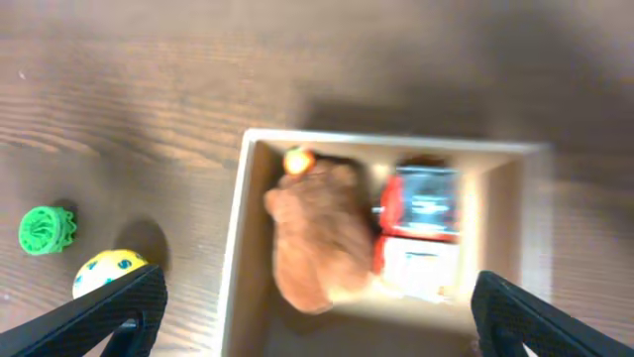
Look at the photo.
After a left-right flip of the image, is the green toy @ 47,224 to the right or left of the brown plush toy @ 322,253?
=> Right
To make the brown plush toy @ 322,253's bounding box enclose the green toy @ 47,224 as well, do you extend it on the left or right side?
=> Left
